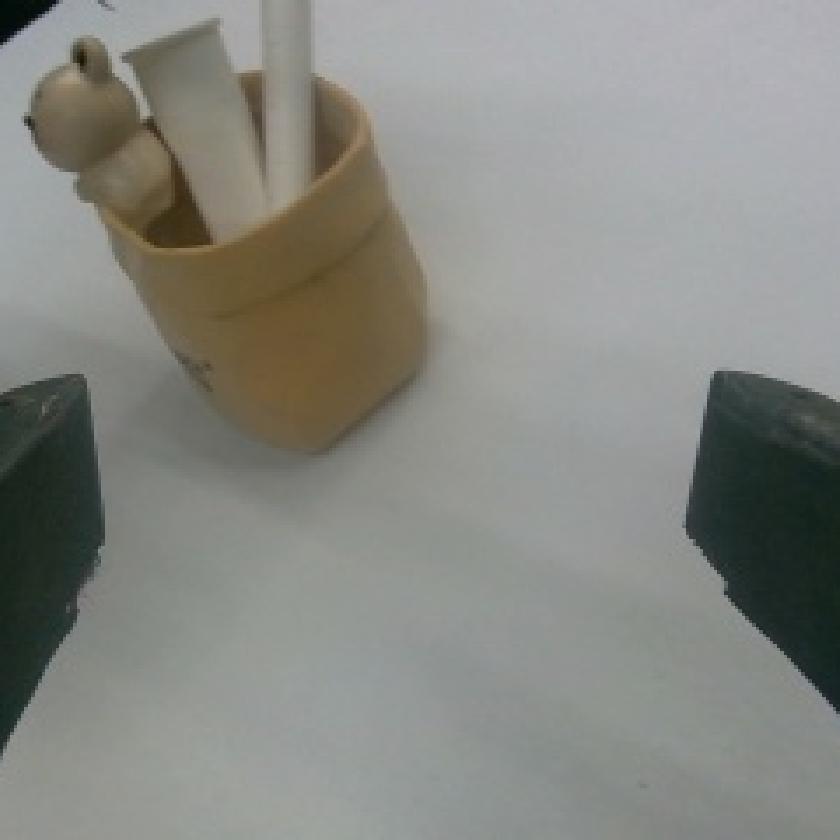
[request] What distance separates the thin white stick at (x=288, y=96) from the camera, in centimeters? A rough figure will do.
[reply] 18 centimeters
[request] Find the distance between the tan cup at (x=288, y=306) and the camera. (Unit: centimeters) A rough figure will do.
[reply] 18 centimeters
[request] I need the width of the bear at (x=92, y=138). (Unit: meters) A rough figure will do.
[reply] 0.02 meters
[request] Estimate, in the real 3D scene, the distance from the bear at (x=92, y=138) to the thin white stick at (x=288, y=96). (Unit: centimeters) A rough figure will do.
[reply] 5 centimeters
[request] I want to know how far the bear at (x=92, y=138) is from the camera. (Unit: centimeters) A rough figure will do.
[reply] 18 centimeters
